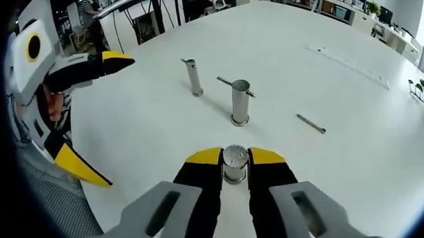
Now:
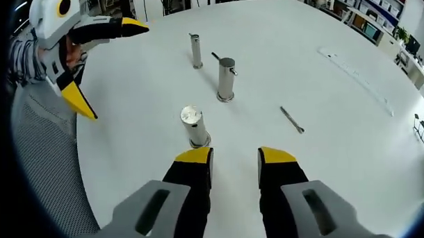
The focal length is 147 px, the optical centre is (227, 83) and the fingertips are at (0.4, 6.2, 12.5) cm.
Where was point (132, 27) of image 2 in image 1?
[115, 61]
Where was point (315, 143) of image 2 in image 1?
[338, 139]
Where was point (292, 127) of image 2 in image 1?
[312, 130]
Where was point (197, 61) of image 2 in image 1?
[197, 88]
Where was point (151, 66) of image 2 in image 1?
[146, 103]
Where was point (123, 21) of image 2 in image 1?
[103, 56]
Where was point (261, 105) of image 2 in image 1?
[278, 118]
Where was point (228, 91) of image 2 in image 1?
[243, 115]
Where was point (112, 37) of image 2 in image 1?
[95, 77]
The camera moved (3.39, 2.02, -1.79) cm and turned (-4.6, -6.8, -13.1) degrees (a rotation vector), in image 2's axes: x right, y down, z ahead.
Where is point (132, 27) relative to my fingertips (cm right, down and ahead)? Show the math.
In image 1: (115, 61)
Lens distortion: too large to triangulate
Estimated depth ≈ 18.6 cm
Right of the camera ≈ -15.1 cm
Down from the camera ≈ -9.0 cm
From the fingertips = (right, down, depth) - fingertips = (-15.1, -9.0, 18.6) - (0.4, 6.2, 12.5) = (-15.5, -15.2, 6.1) cm
Is that point where the fingertips would close? no
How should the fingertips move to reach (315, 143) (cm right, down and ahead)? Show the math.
In image 1: (338, 139)
Lens distortion: too large to triangulate
Estimated depth ≈ 16.6 cm
Right of the camera ≈ 12.4 cm
Down from the camera ≈ 8.5 cm
From the fingertips = (right, down, depth) - fingertips = (12.4, 8.5, 16.6) - (0.4, 6.2, 12.5) = (12.0, 2.3, 4.1) cm
Is that point where the fingertips would close? no
